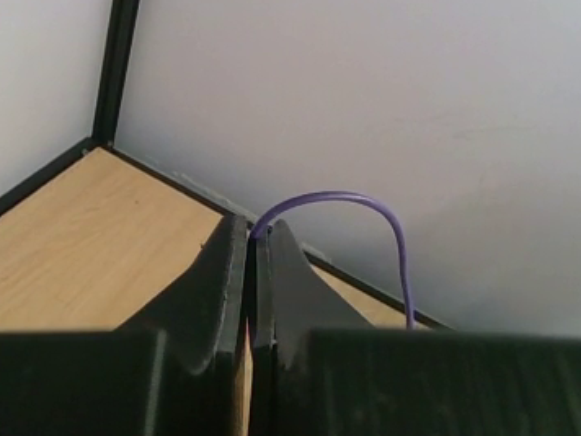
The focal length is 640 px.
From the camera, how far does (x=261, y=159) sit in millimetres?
974

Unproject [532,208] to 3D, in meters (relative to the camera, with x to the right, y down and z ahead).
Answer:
(0.316, -0.014, 0.858)

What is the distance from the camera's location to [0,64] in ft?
2.398

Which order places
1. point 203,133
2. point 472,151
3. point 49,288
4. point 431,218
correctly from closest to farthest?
1. point 49,288
2. point 472,151
3. point 431,218
4. point 203,133

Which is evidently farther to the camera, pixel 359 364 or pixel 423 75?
pixel 423 75

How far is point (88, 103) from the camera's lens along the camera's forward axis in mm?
982

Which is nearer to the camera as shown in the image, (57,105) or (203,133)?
(57,105)

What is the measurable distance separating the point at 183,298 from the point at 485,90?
768 millimetres

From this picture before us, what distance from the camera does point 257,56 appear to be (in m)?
0.884

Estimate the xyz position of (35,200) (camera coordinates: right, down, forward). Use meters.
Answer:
(-0.356, -0.025, 0.869)

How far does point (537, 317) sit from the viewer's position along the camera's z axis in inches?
37.14

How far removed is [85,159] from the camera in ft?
3.166

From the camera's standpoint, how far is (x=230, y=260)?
0.111m

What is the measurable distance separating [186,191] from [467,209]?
1.379ft

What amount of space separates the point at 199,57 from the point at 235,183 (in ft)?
0.688

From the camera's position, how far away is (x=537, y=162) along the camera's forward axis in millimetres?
824

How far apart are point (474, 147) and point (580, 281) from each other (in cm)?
23.6

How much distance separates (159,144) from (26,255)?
0.313 m

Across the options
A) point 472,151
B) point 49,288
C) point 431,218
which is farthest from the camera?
point 431,218

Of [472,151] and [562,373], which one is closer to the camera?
[562,373]

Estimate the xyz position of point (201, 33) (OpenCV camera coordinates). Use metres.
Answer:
(-0.129, -0.266, 0.897)

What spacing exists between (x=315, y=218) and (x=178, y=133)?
0.256 m

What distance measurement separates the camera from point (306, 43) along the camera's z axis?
848 millimetres
